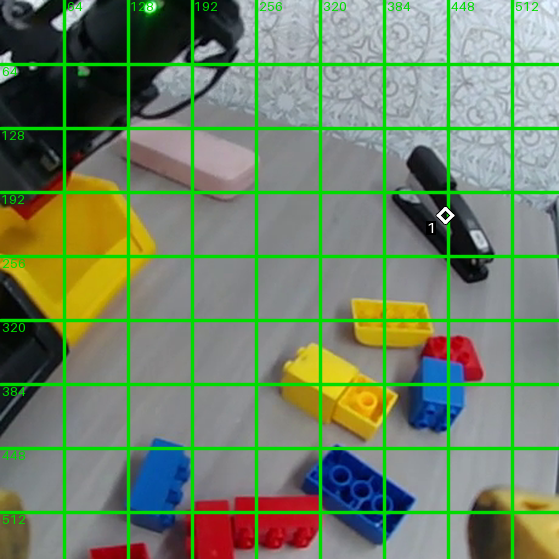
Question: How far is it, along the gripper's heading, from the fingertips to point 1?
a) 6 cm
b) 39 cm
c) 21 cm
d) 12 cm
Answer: b)

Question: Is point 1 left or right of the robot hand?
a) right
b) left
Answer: a)

